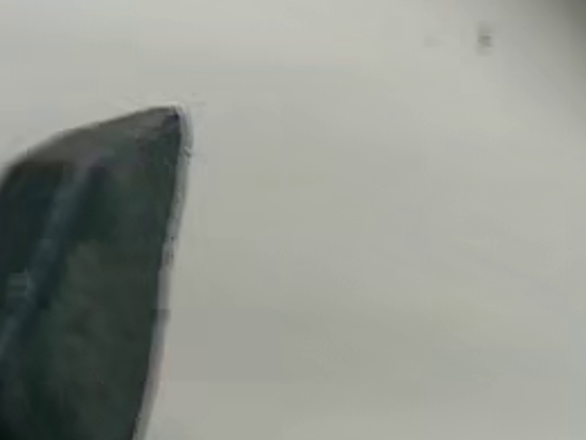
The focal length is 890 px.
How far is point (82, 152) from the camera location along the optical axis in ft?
0.25

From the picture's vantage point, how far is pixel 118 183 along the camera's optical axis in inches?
3.09

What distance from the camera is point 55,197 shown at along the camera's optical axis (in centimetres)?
7.1

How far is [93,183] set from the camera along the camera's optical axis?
0.241 ft

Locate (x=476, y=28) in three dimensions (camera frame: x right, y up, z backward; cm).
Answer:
(4.1, 4.3, -19.5)

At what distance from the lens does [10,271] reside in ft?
0.21

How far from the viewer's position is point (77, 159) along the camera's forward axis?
0.07 metres

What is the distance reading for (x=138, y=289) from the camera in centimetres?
8.2

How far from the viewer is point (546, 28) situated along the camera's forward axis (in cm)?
19.6

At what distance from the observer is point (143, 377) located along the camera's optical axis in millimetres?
82
